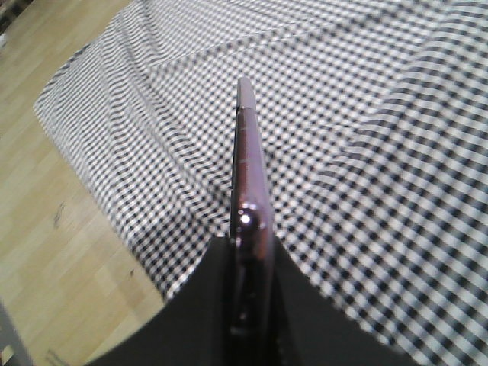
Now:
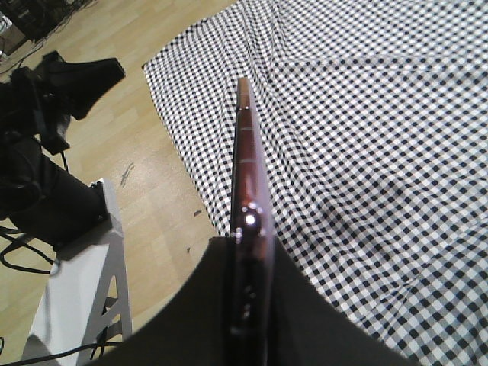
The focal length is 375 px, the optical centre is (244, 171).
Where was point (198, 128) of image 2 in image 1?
[91, 148]
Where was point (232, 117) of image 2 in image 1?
[120, 129]
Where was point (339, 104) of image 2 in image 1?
[212, 91]
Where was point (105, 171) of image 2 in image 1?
[37, 217]
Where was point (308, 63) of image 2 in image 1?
[179, 61]
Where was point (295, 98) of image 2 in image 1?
[174, 96]
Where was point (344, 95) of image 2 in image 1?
[214, 82]
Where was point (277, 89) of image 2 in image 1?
[157, 92]
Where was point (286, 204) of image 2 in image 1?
[177, 197]
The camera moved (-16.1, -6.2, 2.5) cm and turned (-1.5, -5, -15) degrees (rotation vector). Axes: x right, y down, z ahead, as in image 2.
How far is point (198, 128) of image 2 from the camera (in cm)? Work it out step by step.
In image 1: (91, 148)
Lens distortion: small
Without the rotation = (91, 148) rotated by (1.5, 5, 15) degrees = (139, 105)
Disparity in x = 139 - 198 = -59 px
Pixels from centre = 139 - 244 = -105 px
Depth = (focal length * move right - pixels from centre * move ahead) / disparity = (375 * (-16.1) - (-105) * 2.5) / (-59) = (-6037.5 - (-262.5)) / (-59) = -5775 / (-59) = 97.9 cm
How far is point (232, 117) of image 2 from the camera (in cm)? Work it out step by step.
In image 1: (120, 129)
Lens distortion: small
Without the rotation = (120, 129) rotated by (1.5, 5, 15) degrees = (170, 94)
Disparity in x = 170 - 232 = -62 px
Pixels from centre = 170 - 244 = -74 px
Depth = (focal length * move right - pixels from centre * move ahead) / disparity = (375 * (-16.1) - (-74) * 2.5) / (-62) = (-6037.5 - (-185)) / (-62) = -5852.5 / (-62) = 94.4 cm
